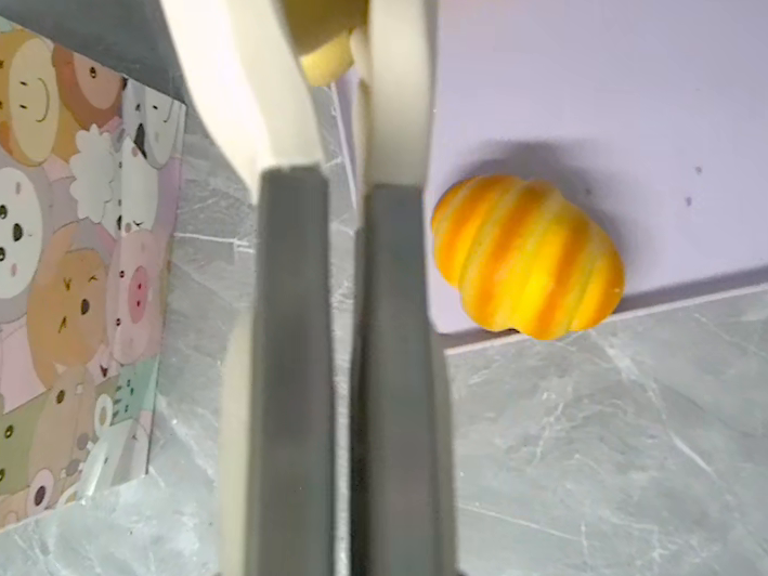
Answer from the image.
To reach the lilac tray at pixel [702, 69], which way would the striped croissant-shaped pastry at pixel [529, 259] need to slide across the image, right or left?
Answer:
right
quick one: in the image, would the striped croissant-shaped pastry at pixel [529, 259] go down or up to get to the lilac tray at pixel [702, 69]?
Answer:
up
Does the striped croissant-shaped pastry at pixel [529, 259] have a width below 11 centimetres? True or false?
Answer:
true
